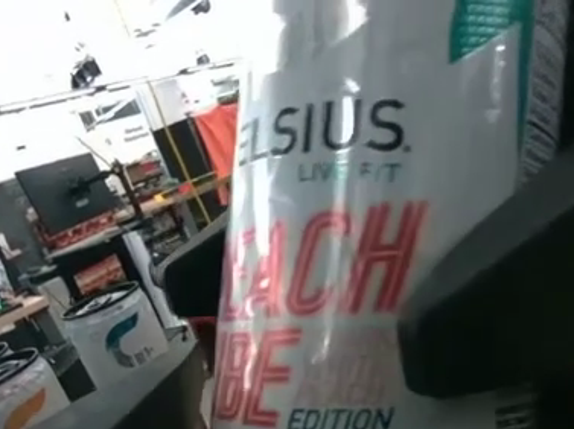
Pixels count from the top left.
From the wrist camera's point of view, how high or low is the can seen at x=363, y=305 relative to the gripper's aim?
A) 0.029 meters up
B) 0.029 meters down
A
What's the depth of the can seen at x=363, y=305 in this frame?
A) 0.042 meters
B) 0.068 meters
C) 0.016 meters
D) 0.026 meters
B
